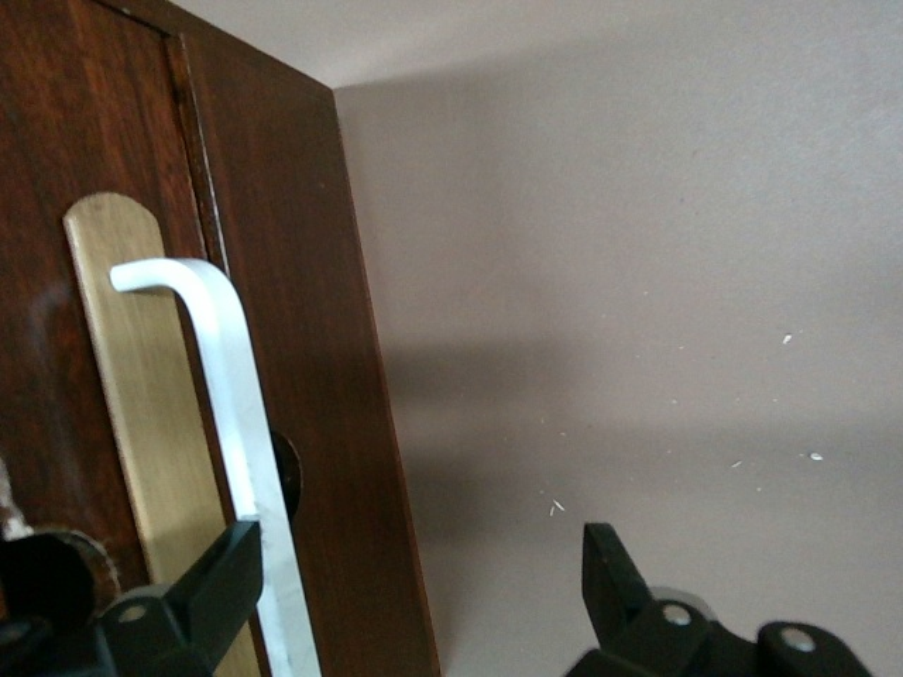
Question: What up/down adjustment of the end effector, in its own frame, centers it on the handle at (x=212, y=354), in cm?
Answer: Up by 6.1 centimetres.

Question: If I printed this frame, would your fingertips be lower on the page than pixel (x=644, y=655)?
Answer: No.

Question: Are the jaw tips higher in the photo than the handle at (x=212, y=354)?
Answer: No.

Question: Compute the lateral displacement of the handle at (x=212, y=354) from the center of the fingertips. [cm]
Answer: Left by 5.5 centimetres.

